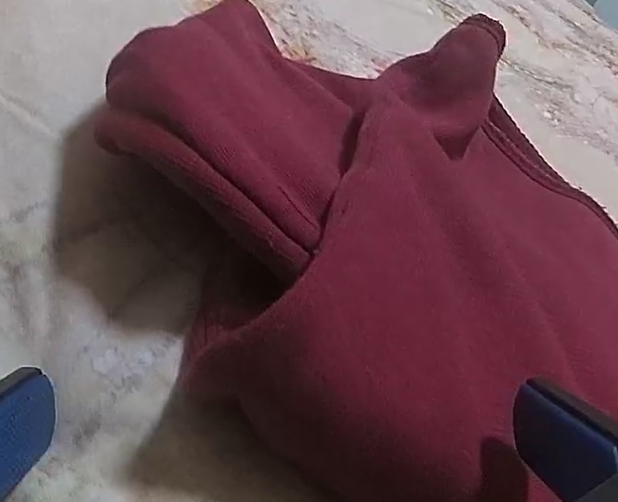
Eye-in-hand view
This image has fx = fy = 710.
Operator: is the camera less than 7 centimetres away from pixel (252, 398)
(yes/no)
Robot: No
Operator: Which object, pixel (118, 162) or pixel (330, 31), has more distance to the camera?
Robot: pixel (330, 31)
Operator: What's the distance between pixel (118, 162) and pixel (252, 398) (cm)?
Robot: 8.8
Operator: From the camera, how far is pixel (266, 166) (cm)?
Robot: 17.8
Operator: Range to pixel (390, 59) (cm)?
Robot: 43.0
Operator: Tell me if pixel (59, 195) is beyond 40 centimetres from the camera. (yes/no)
Robot: No
Operator: 30 centimetres — is pixel (402, 259) closer than that to the camera? (yes/no)
Robot: Yes
